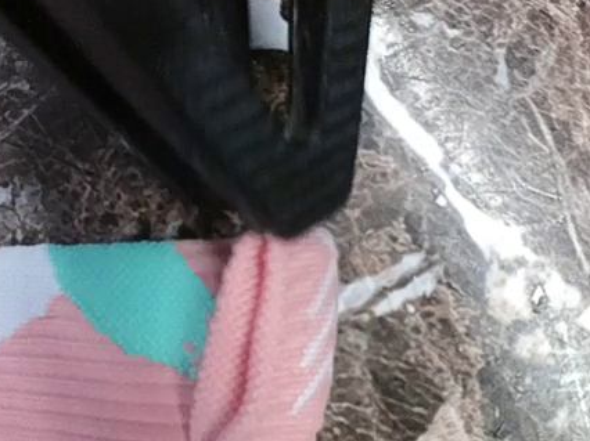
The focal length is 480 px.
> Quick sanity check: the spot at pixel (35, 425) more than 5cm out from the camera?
Yes.
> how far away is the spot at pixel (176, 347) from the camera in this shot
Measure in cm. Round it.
I'd say 10cm.
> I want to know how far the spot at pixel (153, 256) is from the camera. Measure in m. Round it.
Close to 0.10m.
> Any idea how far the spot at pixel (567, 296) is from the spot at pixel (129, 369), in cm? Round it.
About 10cm, straight-line.
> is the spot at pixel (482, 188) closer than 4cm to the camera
No.
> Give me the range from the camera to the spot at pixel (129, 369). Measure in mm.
99mm.
